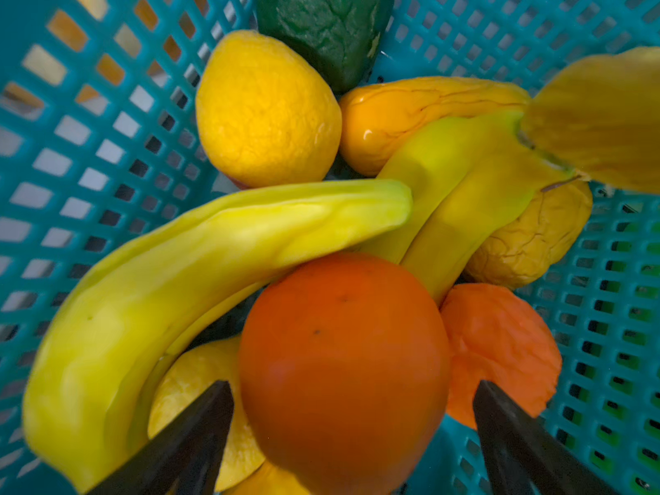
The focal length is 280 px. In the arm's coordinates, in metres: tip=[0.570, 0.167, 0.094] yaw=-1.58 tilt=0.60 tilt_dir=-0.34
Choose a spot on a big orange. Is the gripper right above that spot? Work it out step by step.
Big orange: at (343, 356)
Where the gripper would land: (348, 396)
Offset right in the image ≈ -0.005 m
Offset up in the image ≈ 0.018 m
Image right, in the arm's axes = (cos(yaw), sin(yaw)) = (cos(-1.58), sin(-1.58)) = (-0.009, -1.000)
Image up, in the arm's axes = (-sin(yaw), cos(yaw)) = (1.000, -0.009)
Move = offset right × image right + offset up × image up = -0.005 × (-0.009, -1.000) + 0.018 × (1.000, -0.009) = (0.018, 0.005) m
New position = tip + move = (0.570, 0.167) + (0.018, 0.005) = (0.588, 0.172) m
Distance to move = √(0.018² + 0.005²) = 0.019 m
Lined up (within 0.02 m)? 0.019 < 0.02, so yes
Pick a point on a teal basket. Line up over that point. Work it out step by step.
Teal basket: at (79, 162)
Where the gripper would land: (348, 396)
Offset right in the image ≈ -0.086 m
Offset up in the image ≈ 0.072 m
Image right, in the arm's axes = (cos(yaw), sin(yaw)) = (cos(-1.58), sin(-1.58)) = (-0.009, -1.000)
Image up, in the arm's axes = (-sin(yaw), cos(yaw)) = (1.000, -0.009)
Move = offset right × image right + offset up × image up = -0.086 × (-0.009, -1.000) + 0.072 × (1.000, -0.009) = (0.073, 0.085) m
New position = tip + move = (0.570, 0.167) + (0.073, 0.085) = (0.643, 0.252) m
Distance to move = √(0.073² + 0.085²) = 0.112 m
Already lined up (within 0.02 m)? 0.112 ≥ 0.02, so no
